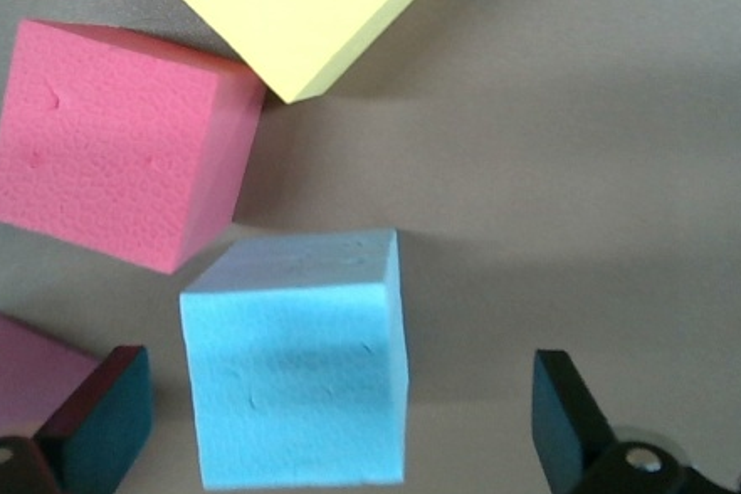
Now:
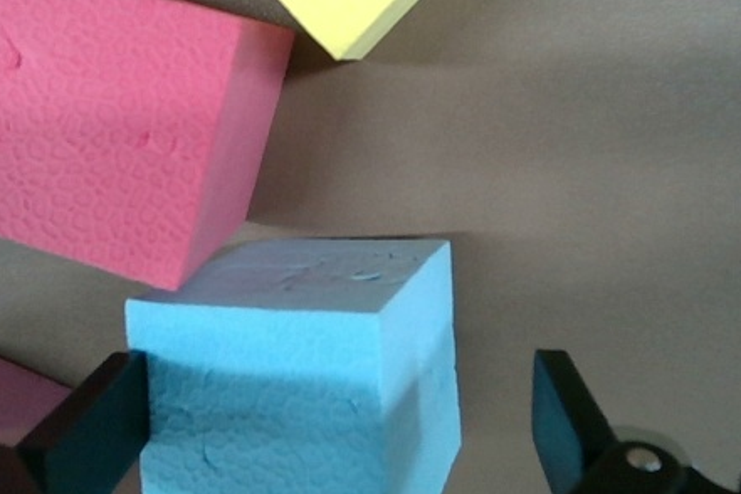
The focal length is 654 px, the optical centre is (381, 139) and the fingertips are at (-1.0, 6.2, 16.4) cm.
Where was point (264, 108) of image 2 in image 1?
[245, 133]
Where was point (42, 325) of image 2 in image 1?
[70, 305]
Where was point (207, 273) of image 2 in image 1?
[220, 266]
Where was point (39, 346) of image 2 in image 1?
[67, 323]
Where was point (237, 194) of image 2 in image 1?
[223, 200]
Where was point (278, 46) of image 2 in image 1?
[255, 85]
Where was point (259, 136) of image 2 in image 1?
[241, 155]
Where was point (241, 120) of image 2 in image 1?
[224, 144]
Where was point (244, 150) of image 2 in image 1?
[228, 167]
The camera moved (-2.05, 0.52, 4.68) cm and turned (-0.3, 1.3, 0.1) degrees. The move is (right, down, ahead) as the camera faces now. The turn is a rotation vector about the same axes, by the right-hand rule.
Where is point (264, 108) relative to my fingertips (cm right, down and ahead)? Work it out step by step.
In image 1: (245, 133)
Lens distortion: small
Corrected for the turn = (245, 133) rotated by (0.3, -1.3, -0.1) degrees = (229, 130)
Disparity in x = 229 - 264 = -35 px
Pixels from centre = 229 - 381 = -152 px
Depth = (focal length × move right - pixels from centre × move ahead) / disparity = (654 × (-2.05) - (-152) × 4.68) / (-35) = (-1340.7 - (-711.36)) / (-35) = -629.34 / (-35) = 18.0 cm
Right of the camera = (x - centre x) × depth / focal length = (264 - 381) × 18.0 / 654 = -3.2 cm
Down from the camera = (y - centre y) × depth / focal length = (108 - 139) × 18.0 / 654 = -0.9 cm
Offset = (right, down, depth) - fingertips = (-3.2, -0.9, 18.0) - (-1.0, 6.2, 16.4) = (-2.2, -7.1, 1.6) cm
Is that point where the fingertips would close? no
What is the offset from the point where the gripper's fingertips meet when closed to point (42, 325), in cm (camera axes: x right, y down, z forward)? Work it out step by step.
In image 1: (70, 305)
Lens distortion: small
Corrected for the turn = (70, 305) rotated by (0.3, -1.3, -0.1) degrees = (52, 304)
Disparity in y = 304 - 325 = -21 px
Pixels from centre = 304 - 139 = 165 px
Depth = (focal length × move down - pixels from centre × move ahead) / disparity = (654 × 0.52 - 165 × 4.68) / (-21) = (340.08 - 772.2) / (-21) = -432.12 / (-21) = 20.6 cm
Right of the camera = (x - centre x) × depth / focal length = (42 - 381) × 20.6 / 654 = -10.7 cm
Down from the camera = (y - centre y) × depth / focal length = (325 - 139) × 20.6 / 654 = 5.9 cm
Offset = (right, down, depth) - fingertips = (-10.7, 5.9, 20.6) - (-1.0, 6.2, 16.4) = (-9.7, -0.3, 4.2) cm
Is that point where the fingertips would close? no
